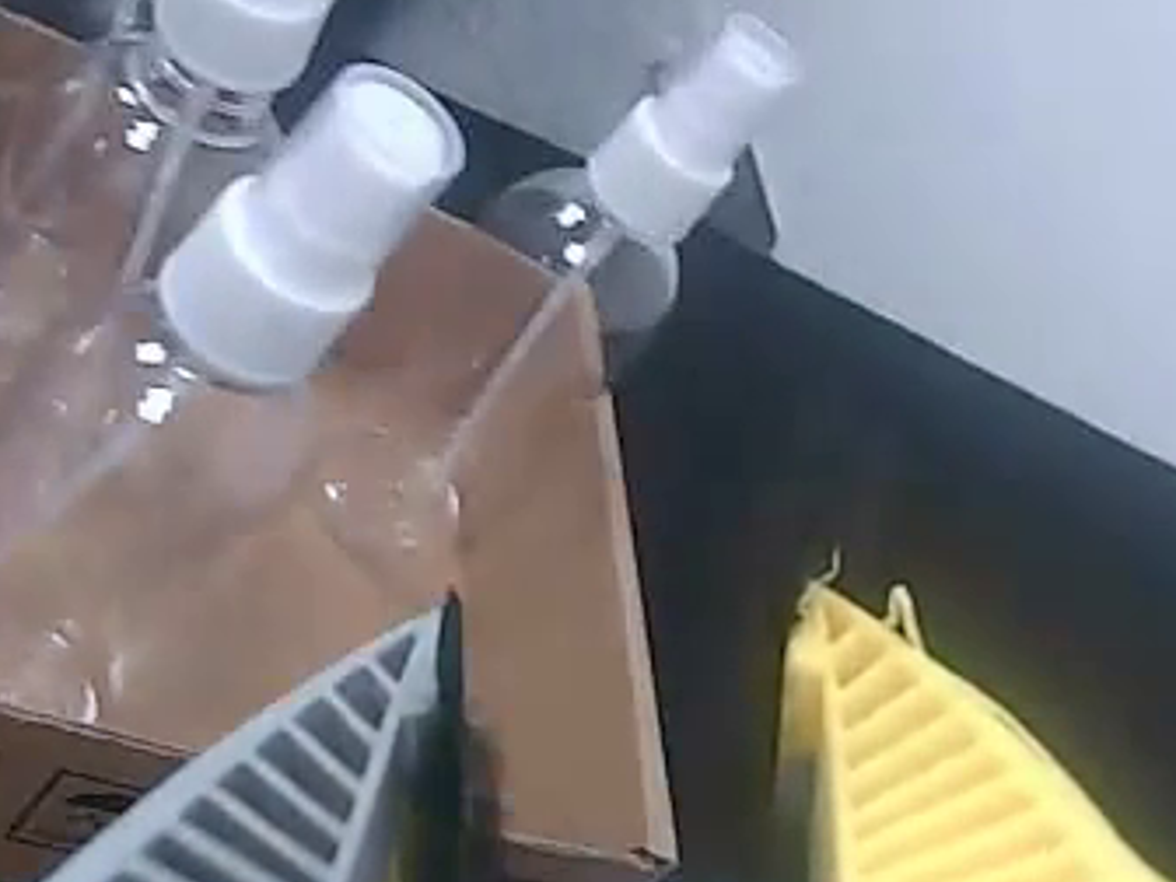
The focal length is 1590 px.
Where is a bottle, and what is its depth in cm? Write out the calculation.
Pixel: (141, 449)
Edges: (95, 325), (288, 492)
Apparent size = √((288 − 95)² + (492 − 325)²) = 255 px
Real size ≈ 3.8 cm
Distance = focal length × real size / apparent size = 1590 × 3.8 / 255 = 23.7 cm
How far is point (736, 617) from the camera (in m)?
0.418
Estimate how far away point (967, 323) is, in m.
1.147
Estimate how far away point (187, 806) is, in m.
0.100
